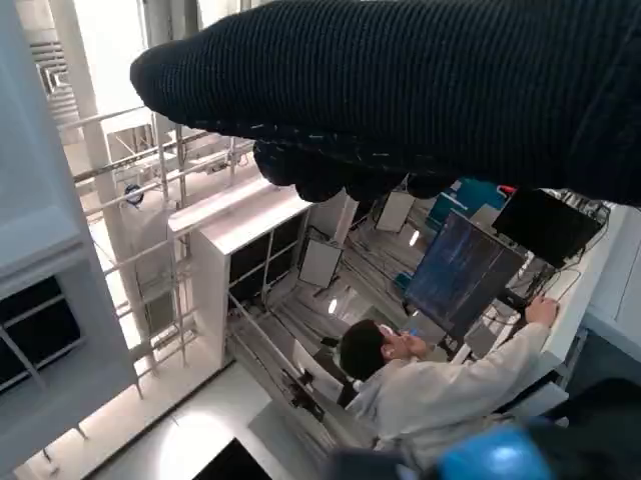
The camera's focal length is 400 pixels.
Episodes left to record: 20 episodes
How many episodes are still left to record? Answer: 20 episodes
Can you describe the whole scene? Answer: The tilted view shows a bright room with pale railings, white surfaces and a person sitting at a desk with screens and cables. A large black ribbed shape, like a fabric-covered finger, reaches across the top. A blurry blue shape is at the bottom edge.
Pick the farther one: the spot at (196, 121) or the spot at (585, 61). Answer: the spot at (196, 121)
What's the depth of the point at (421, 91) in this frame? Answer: 2.5 inches
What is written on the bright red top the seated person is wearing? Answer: The top isn't red; it's pale.
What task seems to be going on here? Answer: Someone seems to be working at a computer desk.
